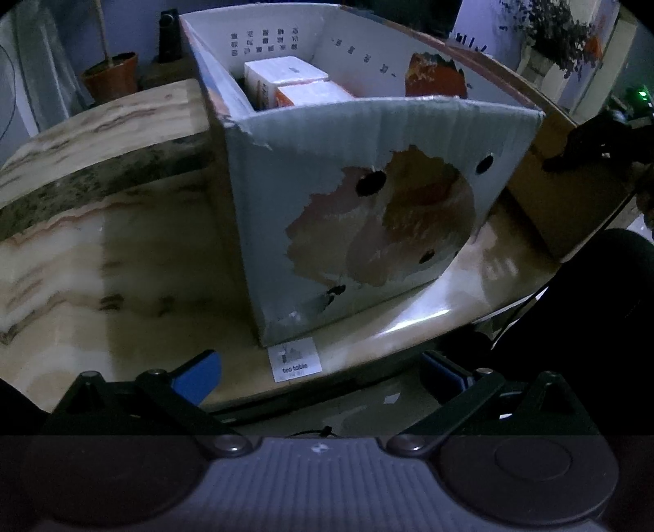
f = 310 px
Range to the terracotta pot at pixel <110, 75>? 0.754 meters.
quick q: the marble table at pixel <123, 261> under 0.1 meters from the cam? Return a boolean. False
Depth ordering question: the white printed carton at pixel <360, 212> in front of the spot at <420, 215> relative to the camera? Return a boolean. True
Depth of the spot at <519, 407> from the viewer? 0.069 meters.
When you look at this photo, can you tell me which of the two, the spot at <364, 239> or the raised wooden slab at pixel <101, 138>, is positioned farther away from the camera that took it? The raised wooden slab at pixel <101, 138>.
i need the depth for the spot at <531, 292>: 0.340 meters.
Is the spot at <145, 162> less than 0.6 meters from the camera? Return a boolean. True
